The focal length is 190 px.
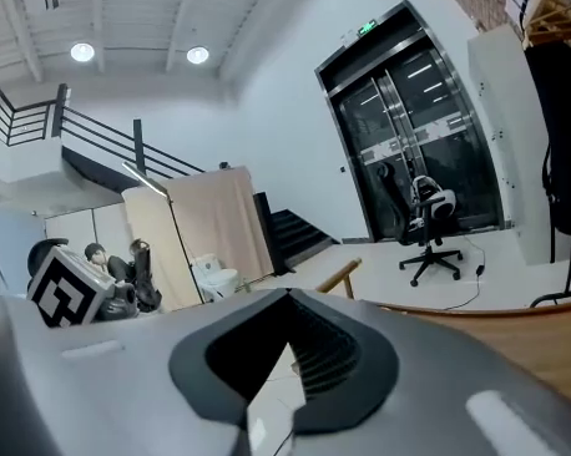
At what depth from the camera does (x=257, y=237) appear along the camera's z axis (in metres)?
2.916

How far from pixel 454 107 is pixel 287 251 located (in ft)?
10.694

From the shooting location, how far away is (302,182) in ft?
12.262

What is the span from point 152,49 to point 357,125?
17.735ft

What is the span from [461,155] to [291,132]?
9.867 ft

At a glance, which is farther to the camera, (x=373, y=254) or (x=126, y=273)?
(x=373, y=254)

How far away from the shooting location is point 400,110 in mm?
2097

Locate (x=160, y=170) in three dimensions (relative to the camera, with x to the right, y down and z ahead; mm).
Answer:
(-2396, -1026, 3096)

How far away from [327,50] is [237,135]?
10.187 feet

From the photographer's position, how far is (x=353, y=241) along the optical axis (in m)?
3.285

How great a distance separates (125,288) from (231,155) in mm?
4883

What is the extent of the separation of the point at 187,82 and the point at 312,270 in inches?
220.32

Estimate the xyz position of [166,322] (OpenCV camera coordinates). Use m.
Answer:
(-0.050, 0.042, 0.071)

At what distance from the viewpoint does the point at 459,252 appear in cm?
150.5

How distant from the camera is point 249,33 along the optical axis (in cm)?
324.9

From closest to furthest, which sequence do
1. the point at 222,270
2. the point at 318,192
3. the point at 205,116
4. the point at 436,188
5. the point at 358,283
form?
the point at 436,188 → the point at 358,283 → the point at 222,270 → the point at 318,192 → the point at 205,116

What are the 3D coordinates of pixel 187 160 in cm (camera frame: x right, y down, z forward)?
(-229.4, -151.5, 390.6)

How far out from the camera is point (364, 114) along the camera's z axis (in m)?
2.528

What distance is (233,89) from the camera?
4425 millimetres

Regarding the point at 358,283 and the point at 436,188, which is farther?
the point at 358,283

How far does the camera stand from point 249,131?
14.560ft

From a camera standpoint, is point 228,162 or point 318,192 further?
point 228,162

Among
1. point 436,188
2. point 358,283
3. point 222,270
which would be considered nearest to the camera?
point 436,188
